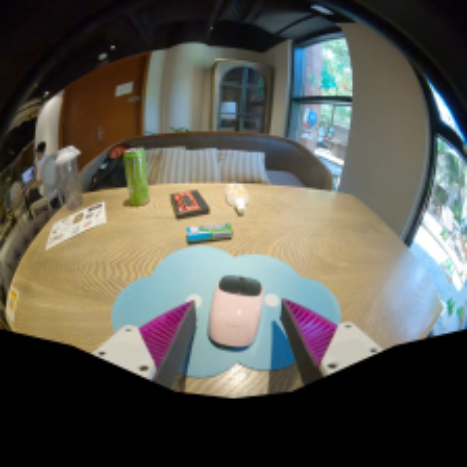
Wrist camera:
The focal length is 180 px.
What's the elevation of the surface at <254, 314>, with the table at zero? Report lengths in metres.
0.036
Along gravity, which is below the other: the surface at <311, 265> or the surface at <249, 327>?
surface at <311, 265>
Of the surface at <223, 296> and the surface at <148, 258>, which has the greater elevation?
surface at <223, 296>
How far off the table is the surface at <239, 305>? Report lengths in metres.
0.038
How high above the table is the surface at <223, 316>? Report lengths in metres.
0.035
